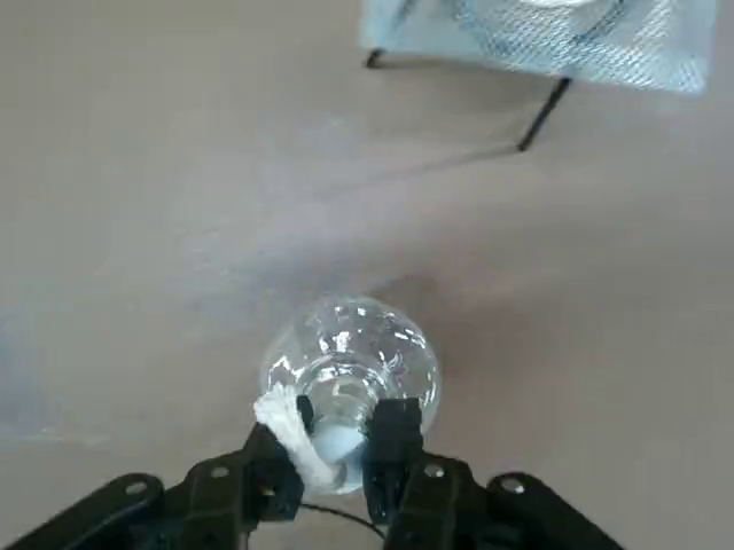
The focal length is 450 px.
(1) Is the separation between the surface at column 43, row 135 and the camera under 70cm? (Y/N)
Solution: Y.
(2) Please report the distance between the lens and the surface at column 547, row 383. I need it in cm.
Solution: 31.4cm.
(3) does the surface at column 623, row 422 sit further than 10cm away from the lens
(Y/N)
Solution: Y.
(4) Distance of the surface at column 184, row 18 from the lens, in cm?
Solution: 28.8cm.
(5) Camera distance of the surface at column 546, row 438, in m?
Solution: 0.319m.
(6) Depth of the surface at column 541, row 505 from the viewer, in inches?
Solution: 3.6in.
